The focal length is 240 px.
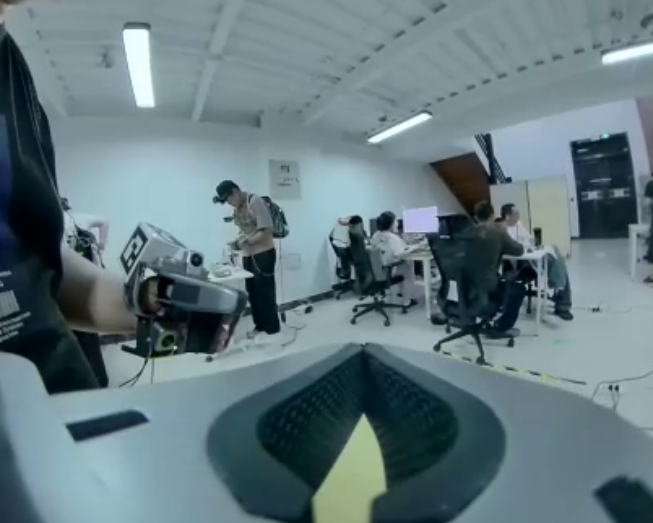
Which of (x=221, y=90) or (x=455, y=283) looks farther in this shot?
(x=221, y=90)

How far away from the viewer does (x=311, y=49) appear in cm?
195.1

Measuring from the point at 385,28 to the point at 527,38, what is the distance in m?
1.526

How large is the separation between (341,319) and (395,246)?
112.4 cm

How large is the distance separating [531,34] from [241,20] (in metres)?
2.820

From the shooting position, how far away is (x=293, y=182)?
3.565 meters

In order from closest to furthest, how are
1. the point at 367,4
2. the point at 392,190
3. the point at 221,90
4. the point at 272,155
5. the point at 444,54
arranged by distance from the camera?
the point at 367,4 → the point at 444,54 → the point at 221,90 → the point at 272,155 → the point at 392,190

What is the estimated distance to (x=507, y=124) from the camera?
2795mm

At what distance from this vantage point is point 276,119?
11.058 ft

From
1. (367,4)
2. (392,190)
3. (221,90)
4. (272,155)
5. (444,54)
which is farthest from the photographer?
(392,190)

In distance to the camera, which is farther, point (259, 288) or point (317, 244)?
point (317, 244)

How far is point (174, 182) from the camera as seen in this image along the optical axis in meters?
2.894

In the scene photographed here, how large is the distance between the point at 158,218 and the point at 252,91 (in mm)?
2005

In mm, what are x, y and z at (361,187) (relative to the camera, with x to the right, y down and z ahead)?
(628, -1356, 4325)

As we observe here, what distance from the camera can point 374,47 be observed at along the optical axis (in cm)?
190.7

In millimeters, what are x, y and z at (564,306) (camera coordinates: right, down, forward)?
(2210, 506, 1695)

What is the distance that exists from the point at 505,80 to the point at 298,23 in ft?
8.724

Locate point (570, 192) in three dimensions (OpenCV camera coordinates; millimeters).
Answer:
(7305, -1884, 5038)

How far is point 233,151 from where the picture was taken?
321.6 cm

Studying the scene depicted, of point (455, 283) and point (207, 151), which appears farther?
point (207, 151)

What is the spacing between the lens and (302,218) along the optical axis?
3.708m

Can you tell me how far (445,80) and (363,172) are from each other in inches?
86.60

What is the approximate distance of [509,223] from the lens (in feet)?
7.315
